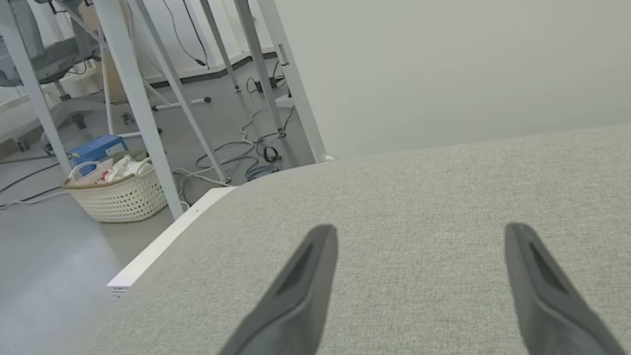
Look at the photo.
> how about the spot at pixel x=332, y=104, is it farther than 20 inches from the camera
Yes
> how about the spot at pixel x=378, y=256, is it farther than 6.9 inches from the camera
Yes
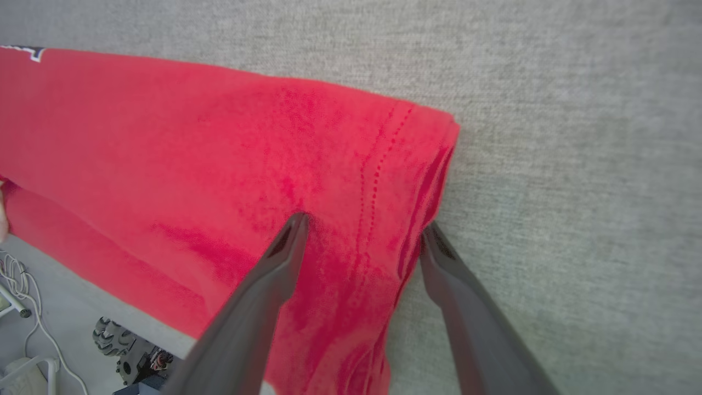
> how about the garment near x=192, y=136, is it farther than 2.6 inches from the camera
Yes
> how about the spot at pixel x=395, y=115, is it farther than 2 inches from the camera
Yes
